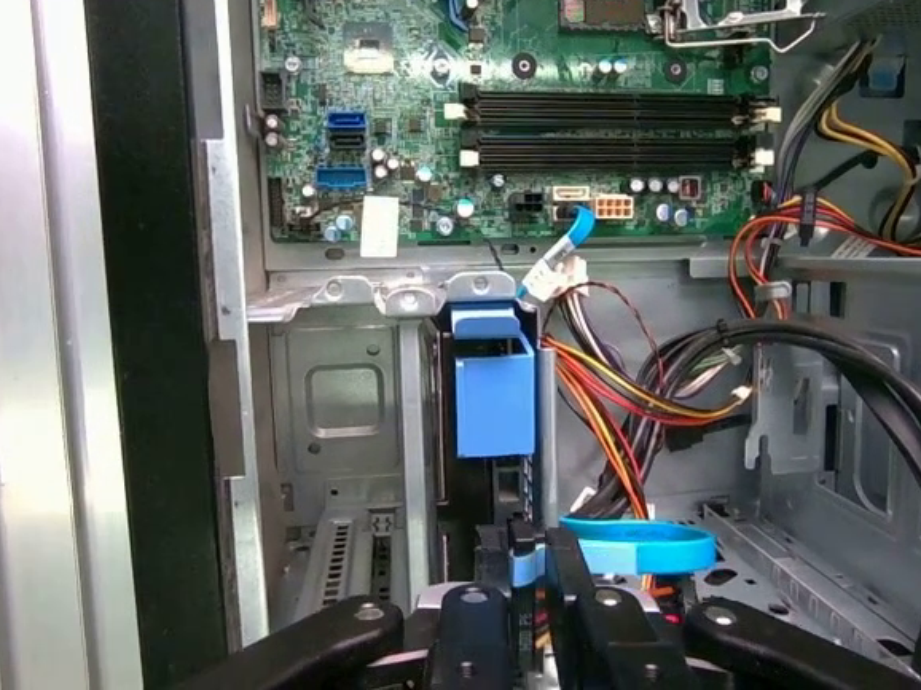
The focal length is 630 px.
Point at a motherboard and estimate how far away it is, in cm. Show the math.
Pixel: (475, 75)
Edges: (260, 84), (767, 84)
Apparent span = 767 − 260 = 507 px
True span ≈ 24.0 cm
Distance = focal length × true span ÷ apparent span = 630 × 24.0 ÷ 507 = 29.8 cm
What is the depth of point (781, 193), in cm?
30.5
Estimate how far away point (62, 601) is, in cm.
30.5
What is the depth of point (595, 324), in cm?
31.9
